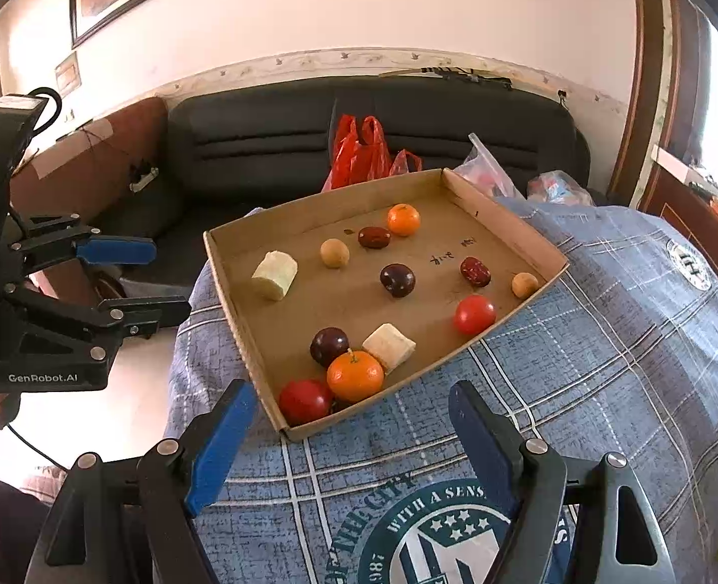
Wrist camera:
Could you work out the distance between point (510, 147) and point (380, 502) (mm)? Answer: 1186
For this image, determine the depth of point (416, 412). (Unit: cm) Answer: 19.7
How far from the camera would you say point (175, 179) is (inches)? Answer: 47.2
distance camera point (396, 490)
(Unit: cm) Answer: 15.9
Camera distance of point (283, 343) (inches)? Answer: 9.0
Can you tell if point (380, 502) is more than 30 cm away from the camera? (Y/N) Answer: N
